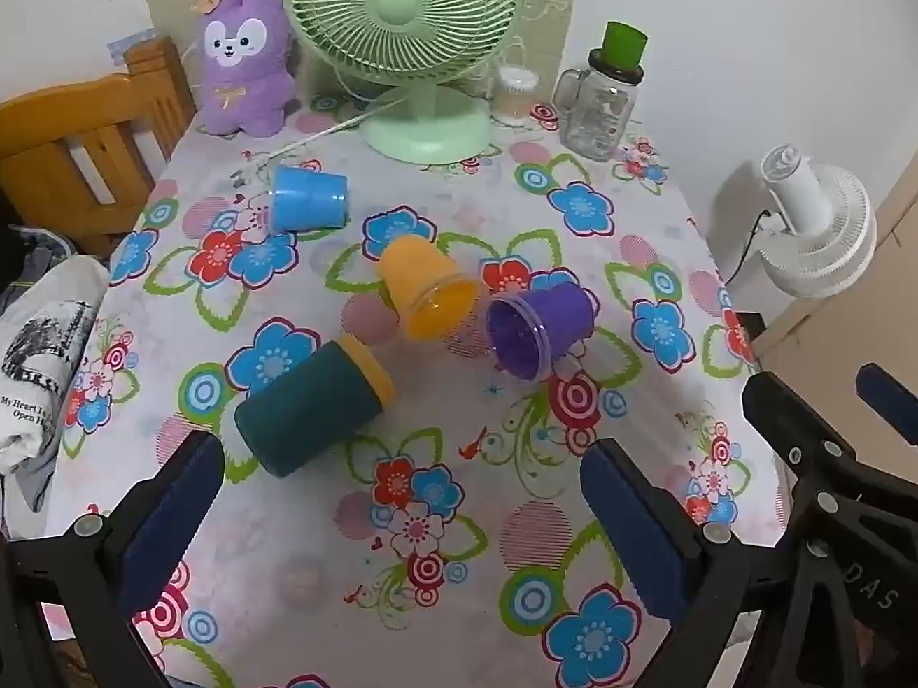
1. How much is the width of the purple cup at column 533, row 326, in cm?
The real-world width of the purple cup at column 533, row 326 is close to 6.3 centimetres.
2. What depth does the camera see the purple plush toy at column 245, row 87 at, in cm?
Seen from the camera, the purple plush toy at column 245, row 87 lies at a depth of 46.5 centimetres.
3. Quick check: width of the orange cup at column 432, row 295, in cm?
Side to side, the width of the orange cup at column 432, row 295 is about 6.1 centimetres.
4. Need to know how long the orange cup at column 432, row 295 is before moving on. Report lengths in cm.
The maximum extent of the orange cup at column 432, row 295 is roughly 8.9 centimetres.
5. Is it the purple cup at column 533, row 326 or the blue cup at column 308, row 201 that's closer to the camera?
Comparing the purple cup at column 533, row 326 and the blue cup at column 308, row 201, the smaller distance from the camera belongs to the purple cup.
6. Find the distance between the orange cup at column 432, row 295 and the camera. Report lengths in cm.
The range from the camera to the orange cup at column 432, row 295 is 32.2 centimetres.
